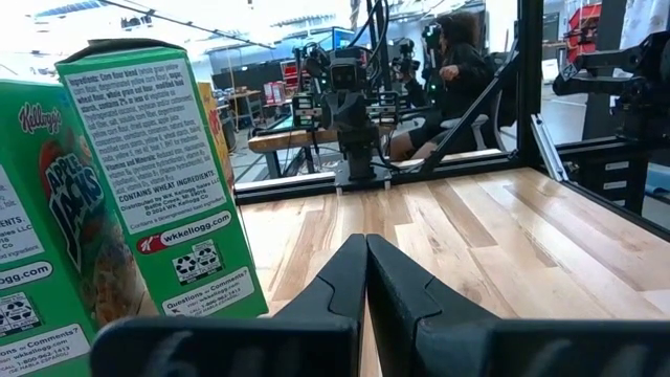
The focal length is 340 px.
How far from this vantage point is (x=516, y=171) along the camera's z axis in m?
0.723

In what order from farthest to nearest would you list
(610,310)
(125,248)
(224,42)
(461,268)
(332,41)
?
(224,42) → (332,41) → (461,268) → (610,310) → (125,248)

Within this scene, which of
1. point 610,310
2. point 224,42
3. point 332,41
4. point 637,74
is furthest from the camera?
point 224,42

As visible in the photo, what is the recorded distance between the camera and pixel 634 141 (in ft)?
2.340

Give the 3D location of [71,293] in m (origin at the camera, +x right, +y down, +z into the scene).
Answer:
(-0.109, 0.042, 0.138)

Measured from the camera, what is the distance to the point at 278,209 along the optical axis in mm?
729

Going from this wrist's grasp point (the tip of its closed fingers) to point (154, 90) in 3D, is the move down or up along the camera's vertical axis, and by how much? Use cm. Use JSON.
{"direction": "up", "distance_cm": 5.8}

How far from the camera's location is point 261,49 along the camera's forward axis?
509.6cm

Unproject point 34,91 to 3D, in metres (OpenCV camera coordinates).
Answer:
(-0.137, -0.045, 0.151)

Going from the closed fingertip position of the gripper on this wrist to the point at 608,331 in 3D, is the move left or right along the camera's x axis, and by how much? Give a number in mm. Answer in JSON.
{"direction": "right", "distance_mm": 18}

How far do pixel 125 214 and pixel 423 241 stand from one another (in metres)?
0.437

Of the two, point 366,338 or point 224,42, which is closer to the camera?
point 366,338

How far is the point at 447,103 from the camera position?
6.142 feet

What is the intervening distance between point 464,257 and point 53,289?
1.408 ft

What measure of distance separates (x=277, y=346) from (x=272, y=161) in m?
1.931

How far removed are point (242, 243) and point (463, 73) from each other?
194.0cm

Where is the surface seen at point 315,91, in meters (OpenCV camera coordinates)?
(-0.038, -0.177, 0.601)

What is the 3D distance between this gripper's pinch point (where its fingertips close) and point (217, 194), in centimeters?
7.7

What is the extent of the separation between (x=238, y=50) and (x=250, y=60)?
232 mm

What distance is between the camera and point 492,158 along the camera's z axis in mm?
788

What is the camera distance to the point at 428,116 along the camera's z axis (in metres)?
1.962

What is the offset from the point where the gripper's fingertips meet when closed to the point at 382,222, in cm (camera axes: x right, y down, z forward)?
(6.9, 3.5, 48.1)

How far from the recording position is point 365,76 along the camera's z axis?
1.939 feet

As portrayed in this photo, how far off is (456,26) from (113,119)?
7.061 ft

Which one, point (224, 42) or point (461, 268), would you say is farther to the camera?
point (224, 42)

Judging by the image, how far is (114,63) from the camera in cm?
12.3

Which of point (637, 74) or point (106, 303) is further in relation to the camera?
point (637, 74)
